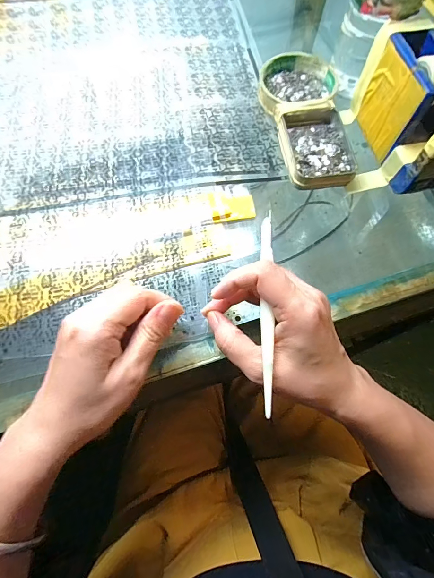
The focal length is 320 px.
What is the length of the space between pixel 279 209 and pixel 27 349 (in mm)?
402

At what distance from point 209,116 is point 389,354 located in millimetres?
1003

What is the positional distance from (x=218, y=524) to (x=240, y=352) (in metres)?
0.250

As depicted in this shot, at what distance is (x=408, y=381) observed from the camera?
103.6cm

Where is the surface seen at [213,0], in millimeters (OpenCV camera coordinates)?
(-4, -391, 436)

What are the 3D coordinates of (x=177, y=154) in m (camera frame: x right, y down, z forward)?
(-0.039, -0.135, 0.321)

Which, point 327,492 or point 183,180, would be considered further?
point 327,492

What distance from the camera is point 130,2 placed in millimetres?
417

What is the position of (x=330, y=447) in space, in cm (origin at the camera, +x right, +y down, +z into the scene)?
(14.0, 19.6, 39.6)

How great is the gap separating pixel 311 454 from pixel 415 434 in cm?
19.2

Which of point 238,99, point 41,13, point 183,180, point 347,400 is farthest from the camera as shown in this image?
point 41,13

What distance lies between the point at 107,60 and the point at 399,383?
1120mm

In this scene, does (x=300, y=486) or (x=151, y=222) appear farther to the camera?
(x=300, y=486)

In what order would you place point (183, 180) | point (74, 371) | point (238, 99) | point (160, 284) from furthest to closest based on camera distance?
point (238, 99) > point (183, 180) > point (160, 284) > point (74, 371)

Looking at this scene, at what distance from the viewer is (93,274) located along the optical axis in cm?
27.6

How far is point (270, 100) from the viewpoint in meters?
0.341

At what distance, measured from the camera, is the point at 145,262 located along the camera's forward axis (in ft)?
0.920

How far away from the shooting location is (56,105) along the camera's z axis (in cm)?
34.8

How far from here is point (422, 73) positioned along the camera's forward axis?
261mm

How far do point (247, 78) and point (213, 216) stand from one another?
0.201 m

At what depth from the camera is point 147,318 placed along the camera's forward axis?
0.716 ft

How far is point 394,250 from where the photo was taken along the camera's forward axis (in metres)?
0.492

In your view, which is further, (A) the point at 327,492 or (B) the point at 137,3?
(B) the point at 137,3
